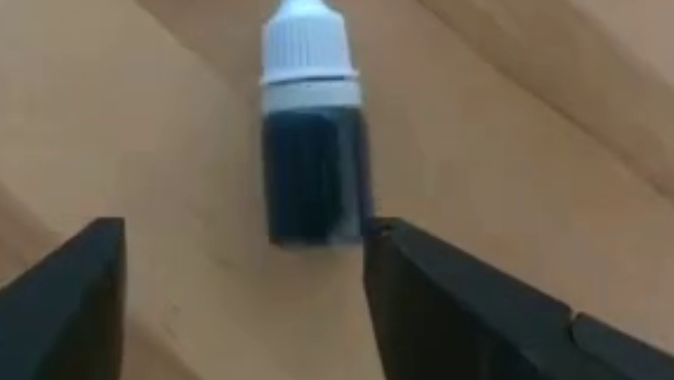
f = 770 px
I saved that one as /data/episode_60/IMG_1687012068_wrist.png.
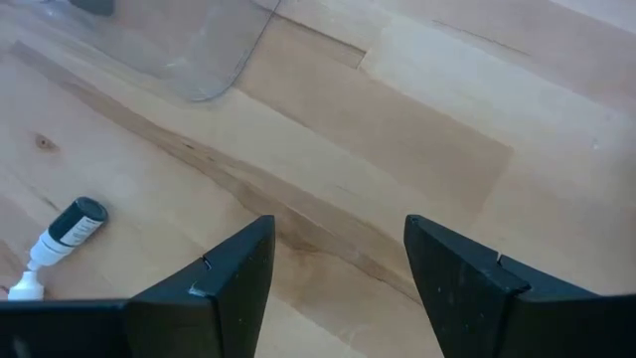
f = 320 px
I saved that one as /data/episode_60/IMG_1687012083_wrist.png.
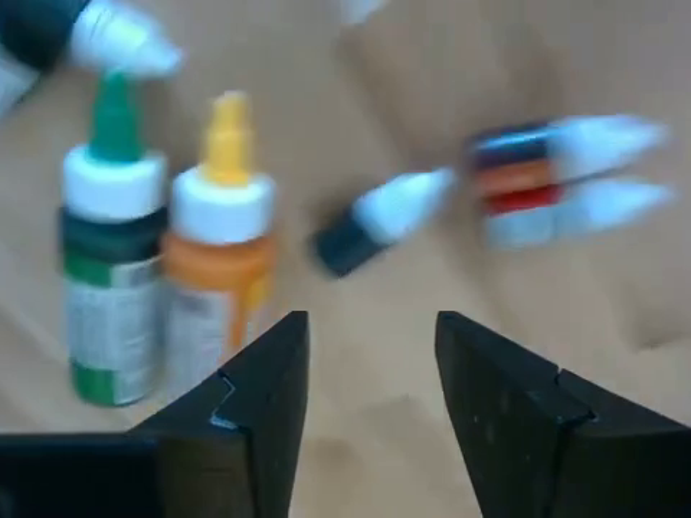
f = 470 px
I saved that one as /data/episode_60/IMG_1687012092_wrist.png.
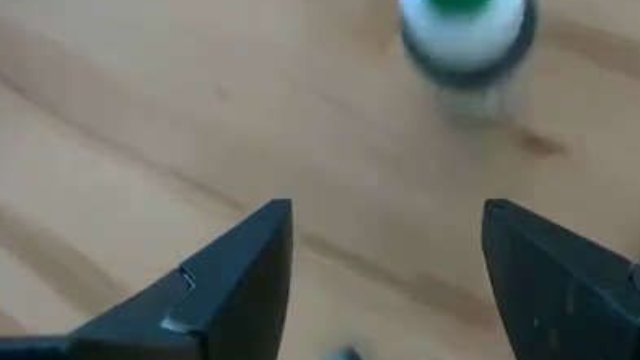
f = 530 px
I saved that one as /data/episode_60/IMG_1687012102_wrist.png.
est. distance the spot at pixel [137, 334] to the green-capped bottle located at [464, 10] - 0.089 m
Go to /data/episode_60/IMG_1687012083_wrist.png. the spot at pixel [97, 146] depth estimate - 0.203 m
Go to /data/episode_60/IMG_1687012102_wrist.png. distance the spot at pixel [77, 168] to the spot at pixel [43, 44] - 0.070 m
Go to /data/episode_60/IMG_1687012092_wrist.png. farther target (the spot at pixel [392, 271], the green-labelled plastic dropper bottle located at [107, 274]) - the spot at pixel [392, 271]
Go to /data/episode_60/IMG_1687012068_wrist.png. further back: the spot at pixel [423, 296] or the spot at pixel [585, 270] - the spot at pixel [585, 270]
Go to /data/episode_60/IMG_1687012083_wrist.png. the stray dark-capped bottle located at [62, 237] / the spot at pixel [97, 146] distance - 0.059 m
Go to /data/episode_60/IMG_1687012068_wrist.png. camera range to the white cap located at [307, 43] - 0.136 m
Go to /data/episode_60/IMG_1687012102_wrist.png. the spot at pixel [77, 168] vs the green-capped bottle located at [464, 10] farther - the spot at pixel [77, 168]
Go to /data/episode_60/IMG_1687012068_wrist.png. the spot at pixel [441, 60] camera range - 0.152 m
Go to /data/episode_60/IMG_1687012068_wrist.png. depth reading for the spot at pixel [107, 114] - 0.144 m
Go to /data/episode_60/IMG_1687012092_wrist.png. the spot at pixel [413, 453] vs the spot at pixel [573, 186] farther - the spot at pixel [413, 453]
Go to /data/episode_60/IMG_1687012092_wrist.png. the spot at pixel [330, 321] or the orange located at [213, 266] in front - the orange located at [213, 266]
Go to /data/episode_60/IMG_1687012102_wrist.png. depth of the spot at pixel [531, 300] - 0.085 m
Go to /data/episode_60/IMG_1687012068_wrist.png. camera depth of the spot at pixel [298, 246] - 0.138 m
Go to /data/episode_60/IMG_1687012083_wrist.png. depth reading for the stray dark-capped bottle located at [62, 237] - 0.176 m
